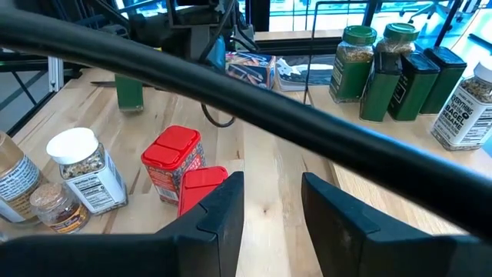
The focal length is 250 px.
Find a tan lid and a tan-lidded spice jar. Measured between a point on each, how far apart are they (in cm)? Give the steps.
Tan lid: at (48, 195), depth ≈ 26.7 cm
Tan-lidded spice jar: at (57, 207), depth ≈ 26.7 cm
Gap in the image plane ≈ 1.6 cm
Depth gap = 26.7 - 26.7 = 0.0 cm
Straight-line distance = √(gap in the image plane² + depth gap²) = √(1.6² + 0.0²) = 1.6 cm
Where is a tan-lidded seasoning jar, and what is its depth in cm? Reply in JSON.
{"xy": [21, 175], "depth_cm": 27.0}
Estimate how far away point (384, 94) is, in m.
0.339
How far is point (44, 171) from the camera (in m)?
0.370
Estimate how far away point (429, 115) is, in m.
0.373
